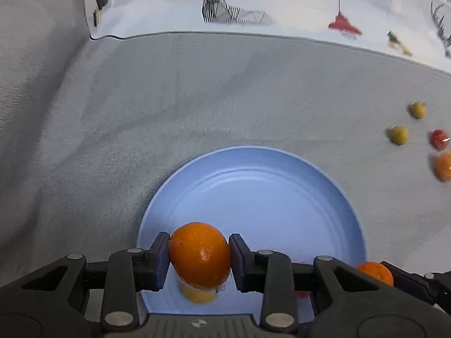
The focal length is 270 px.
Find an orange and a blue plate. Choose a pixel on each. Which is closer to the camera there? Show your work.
Orange: at (197, 248), depth: about 12.9 cm
Blue plate: at (267, 195), depth: about 24.9 cm
Comparison: 12.9 < 24.9
Closer to the camera: orange
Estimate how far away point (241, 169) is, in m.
0.256
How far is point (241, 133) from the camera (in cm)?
28.9
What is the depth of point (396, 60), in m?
0.399
